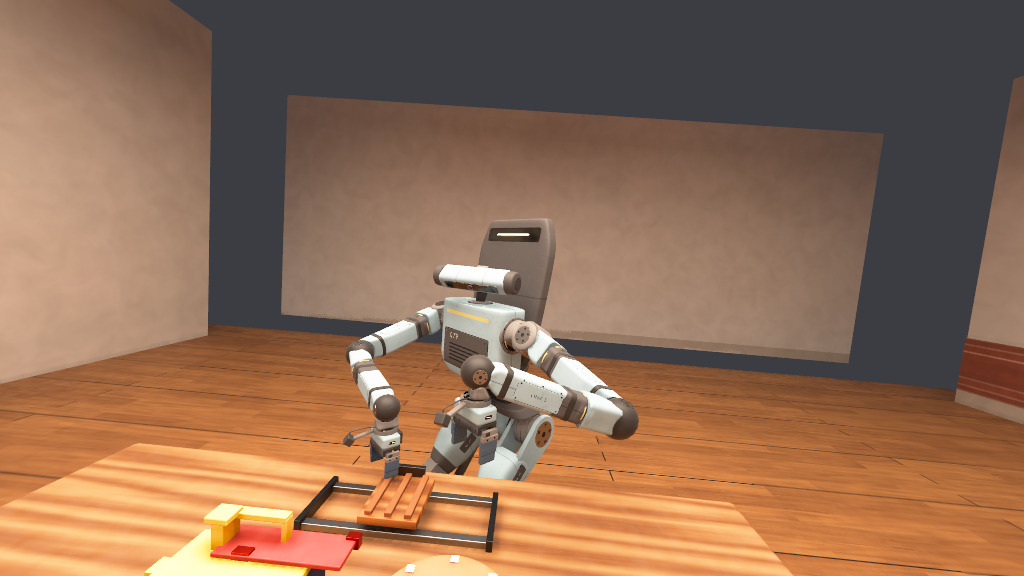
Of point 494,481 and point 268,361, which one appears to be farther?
point 268,361

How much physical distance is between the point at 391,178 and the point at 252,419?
5.211m

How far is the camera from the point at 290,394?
354.0 cm

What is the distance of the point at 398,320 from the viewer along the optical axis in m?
7.294

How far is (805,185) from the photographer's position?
678.8 cm

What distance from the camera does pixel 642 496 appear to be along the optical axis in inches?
45.46

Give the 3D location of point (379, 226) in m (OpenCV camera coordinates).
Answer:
(-2.610, -1.211, 7.168)

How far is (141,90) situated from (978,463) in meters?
9.345

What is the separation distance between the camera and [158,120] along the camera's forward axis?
445.0 centimetres

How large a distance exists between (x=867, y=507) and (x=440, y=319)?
314.2 cm

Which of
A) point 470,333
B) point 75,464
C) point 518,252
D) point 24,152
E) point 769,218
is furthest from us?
point 769,218

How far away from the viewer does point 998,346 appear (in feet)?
15.159

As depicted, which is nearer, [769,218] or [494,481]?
[494,481]

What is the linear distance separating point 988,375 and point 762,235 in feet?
11.023

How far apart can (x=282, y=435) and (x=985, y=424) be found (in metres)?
7.423

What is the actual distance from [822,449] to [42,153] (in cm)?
770.3

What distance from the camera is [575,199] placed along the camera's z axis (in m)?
6.976

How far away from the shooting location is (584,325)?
715.1 cm

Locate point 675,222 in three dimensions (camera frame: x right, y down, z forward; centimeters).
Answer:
(311.5, -124.8, 693.3)

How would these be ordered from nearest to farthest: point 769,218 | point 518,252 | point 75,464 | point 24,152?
point 518,252
point 75,464
point 24,152
point 769,218

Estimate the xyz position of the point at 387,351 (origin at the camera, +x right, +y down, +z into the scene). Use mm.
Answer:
(-495, 253, 1448)

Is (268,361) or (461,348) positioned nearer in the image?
(461,348)

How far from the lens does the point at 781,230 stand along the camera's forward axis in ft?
22.525
